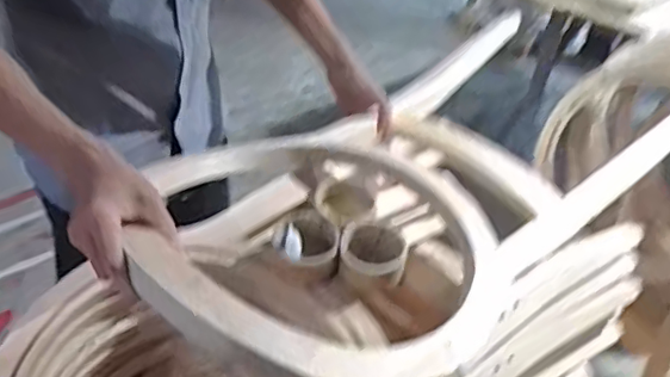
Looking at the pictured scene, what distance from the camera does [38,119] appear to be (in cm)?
82.6

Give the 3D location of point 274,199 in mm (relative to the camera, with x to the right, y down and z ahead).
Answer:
(-85, 15, 933)

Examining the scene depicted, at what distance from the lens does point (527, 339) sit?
864 millimetres

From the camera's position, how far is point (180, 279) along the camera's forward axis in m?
0.634

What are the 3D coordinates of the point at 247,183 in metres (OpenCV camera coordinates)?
(-0.127, -0.008, 0.964)

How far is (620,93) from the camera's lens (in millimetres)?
1491

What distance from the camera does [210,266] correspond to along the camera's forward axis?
2.827ft

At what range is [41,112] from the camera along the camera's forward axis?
831mm

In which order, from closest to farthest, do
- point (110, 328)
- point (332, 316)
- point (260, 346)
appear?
point (260, 346) → point (332, 316) → point (110, 328)

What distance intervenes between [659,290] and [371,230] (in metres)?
0.791

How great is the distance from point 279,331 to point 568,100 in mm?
999

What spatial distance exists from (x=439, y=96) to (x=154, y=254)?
64.6cm

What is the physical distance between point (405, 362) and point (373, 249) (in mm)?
226

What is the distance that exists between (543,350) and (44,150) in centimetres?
72.1

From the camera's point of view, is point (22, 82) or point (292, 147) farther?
point (292, 147)

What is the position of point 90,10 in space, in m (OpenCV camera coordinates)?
(-0.322, -0.235, 0.862)

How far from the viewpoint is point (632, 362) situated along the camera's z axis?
166.7 centimetres

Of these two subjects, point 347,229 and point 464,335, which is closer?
point 464,335

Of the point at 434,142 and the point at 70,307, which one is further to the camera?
the point at 434,142

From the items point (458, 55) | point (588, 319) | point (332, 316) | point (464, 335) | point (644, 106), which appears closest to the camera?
point (464, 335)

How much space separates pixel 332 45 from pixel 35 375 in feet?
2.124

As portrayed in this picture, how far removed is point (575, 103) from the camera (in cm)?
139.6

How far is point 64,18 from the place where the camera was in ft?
2.946
